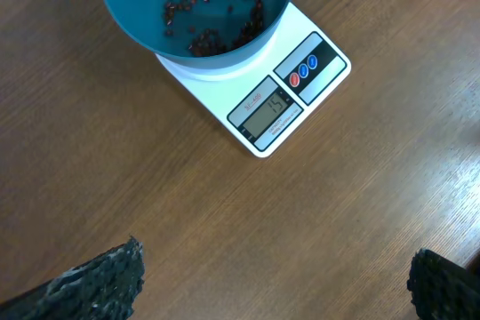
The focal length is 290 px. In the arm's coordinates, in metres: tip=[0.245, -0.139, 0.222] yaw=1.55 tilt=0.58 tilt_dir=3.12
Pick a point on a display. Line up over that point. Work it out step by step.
Display: at (274, 106)
Where the gripper would land: (281, 215)
Gap right in the image ~ -0.008 m
Gap up in the image ~ 0.120 m
Image right, in the arm's axes = (cos(yaw), sin(yaw)) = (cos(1.55), sin(1.55)) = (0.021, 1.000)
Image up, in the arm's axes = (-sin(yaw), cos(yaw)) = (-1.000, 0.021)
Move = gap right * image right + gap up * image up = -0.008 * (0.021, 1.000) + 0.120 * (-1.000, 0.021) = (-0.120, -0.005) m
Goal = tip + move = (0.245, -0.139) + (-0.120, -0.005) = (0.125, -0.144) m
Distance to move = sqrt((-0.120)**2 + (-0.005)**2) = 0.120 m
Lined up already (within 0.02 m)? 0.120 >= 0.02, so no
